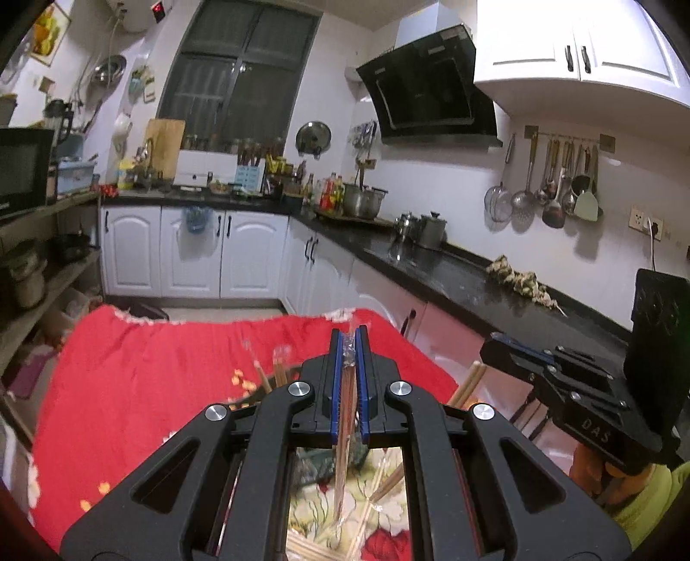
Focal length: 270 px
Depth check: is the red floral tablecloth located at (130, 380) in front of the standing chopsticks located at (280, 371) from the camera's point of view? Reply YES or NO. NO
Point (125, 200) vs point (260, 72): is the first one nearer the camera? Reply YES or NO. YES
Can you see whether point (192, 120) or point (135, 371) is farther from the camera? Point (192, 120)
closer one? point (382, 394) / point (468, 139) Point (382, 394)
